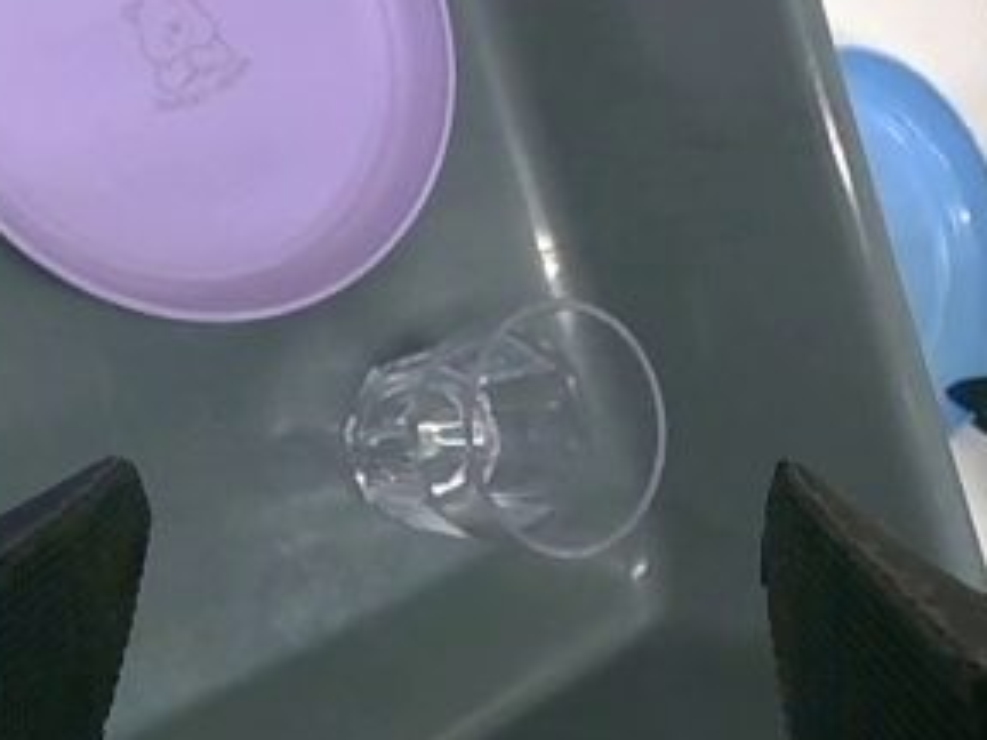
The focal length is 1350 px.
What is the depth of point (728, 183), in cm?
48.5
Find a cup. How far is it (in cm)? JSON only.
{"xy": [519, 429], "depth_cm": 53.3}
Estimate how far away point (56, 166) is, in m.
0.423
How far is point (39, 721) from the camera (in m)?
0.118
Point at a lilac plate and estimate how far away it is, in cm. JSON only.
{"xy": [169, 8], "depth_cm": 45.2}
